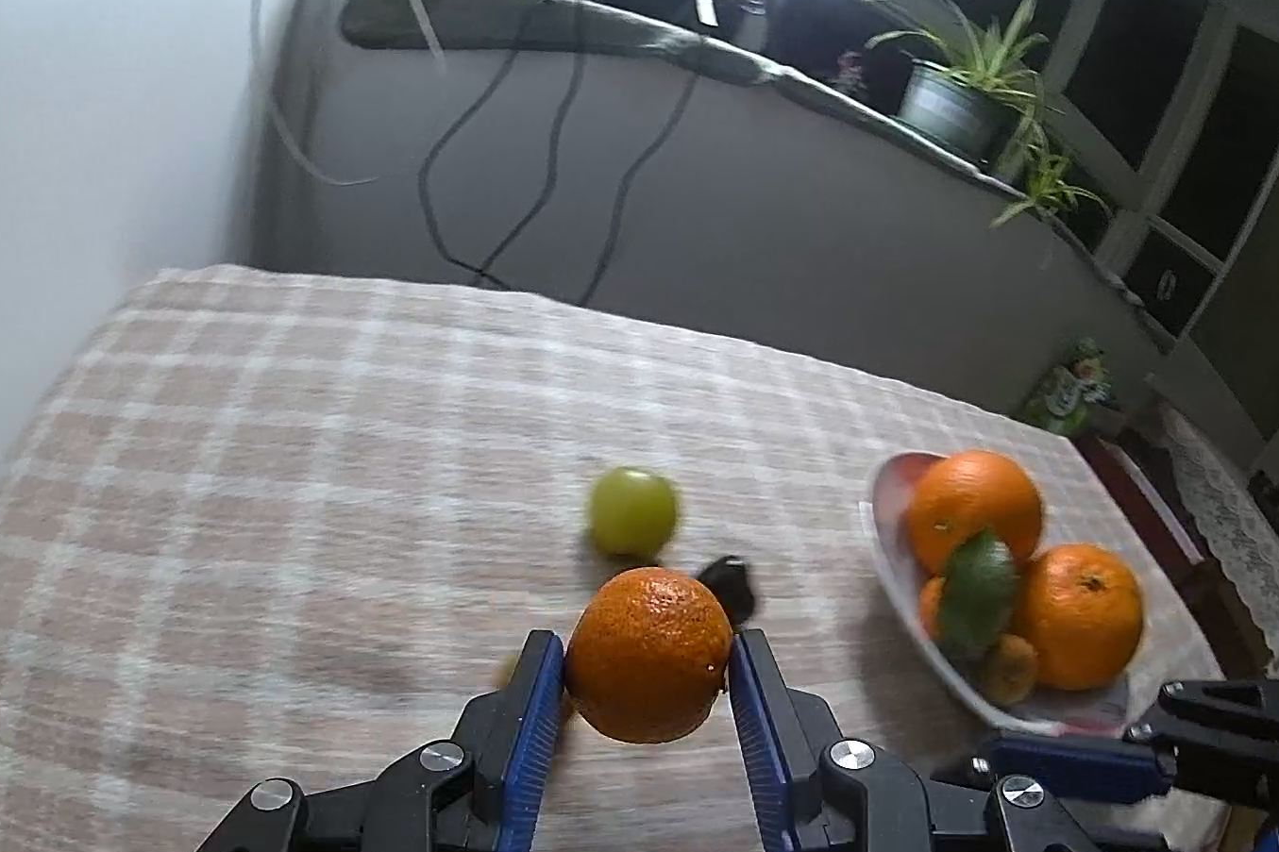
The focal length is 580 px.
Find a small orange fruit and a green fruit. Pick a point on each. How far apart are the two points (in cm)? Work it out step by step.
Small orange fruit: at (645, 663), depth ≈ 11.0 cm
Green fruit: at (634, 506), depth ≈ 20.0 cm
Gap in the image plane ≈ 3.0 cm
Depth gap = 20.0 - 11.0 = 9.0 cm
Straight-line distance = sqrt(gap in the image plane^2 + depth gap^2) = sqrt(3.0^2 + 9.0^2) = 9.5 cm
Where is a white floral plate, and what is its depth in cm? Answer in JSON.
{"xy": [1048, 710], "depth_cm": 19.9}
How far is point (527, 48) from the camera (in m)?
0.401
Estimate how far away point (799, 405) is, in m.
0.340
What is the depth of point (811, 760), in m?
0.077
